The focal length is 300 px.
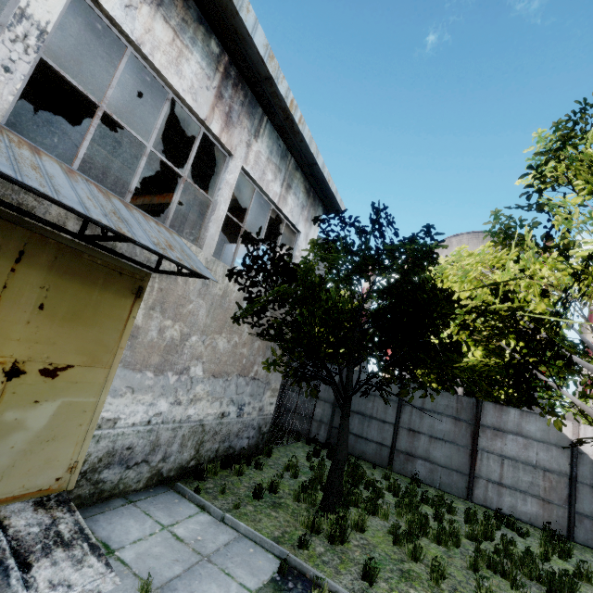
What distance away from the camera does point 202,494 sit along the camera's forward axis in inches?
269

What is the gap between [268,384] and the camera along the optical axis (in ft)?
33.7

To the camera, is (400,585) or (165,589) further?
(400,585)

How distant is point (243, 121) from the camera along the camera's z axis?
305 inches

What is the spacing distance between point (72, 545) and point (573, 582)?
1011cm

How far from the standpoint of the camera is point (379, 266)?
20.8 feet

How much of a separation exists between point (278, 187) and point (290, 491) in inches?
352

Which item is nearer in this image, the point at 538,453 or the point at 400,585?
the point at 400,585

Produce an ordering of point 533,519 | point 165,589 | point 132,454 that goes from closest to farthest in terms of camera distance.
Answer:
point 165,589 → point 132,454 → point 533,519

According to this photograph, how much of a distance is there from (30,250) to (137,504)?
5.06 meters

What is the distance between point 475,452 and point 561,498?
2.67 metres

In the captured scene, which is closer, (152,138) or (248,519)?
(152,138)

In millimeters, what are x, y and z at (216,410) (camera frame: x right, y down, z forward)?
(-2190, 3127, 8102)

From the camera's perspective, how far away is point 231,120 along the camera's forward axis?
290 inches

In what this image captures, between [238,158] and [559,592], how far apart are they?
476 inches

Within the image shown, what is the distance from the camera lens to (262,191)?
8914mm

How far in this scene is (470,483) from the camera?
11.2m

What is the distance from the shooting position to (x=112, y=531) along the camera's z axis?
4938 mm

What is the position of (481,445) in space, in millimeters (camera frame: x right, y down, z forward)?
(7131, 5737, 11438)

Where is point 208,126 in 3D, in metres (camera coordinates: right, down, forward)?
(-2.00, -3.89, 6.79)

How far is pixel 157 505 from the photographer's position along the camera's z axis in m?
5.97

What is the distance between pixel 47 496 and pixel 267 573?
12.4 feet

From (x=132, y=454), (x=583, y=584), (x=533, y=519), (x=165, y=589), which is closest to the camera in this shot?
(x=165, y=589)
